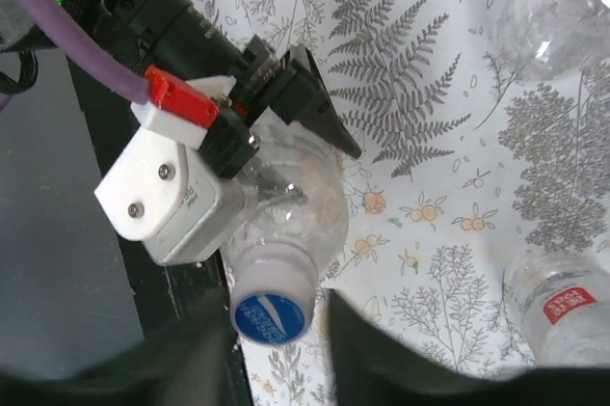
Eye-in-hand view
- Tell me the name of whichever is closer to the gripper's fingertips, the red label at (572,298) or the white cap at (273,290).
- the white cap
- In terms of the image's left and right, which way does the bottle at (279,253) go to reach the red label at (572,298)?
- right
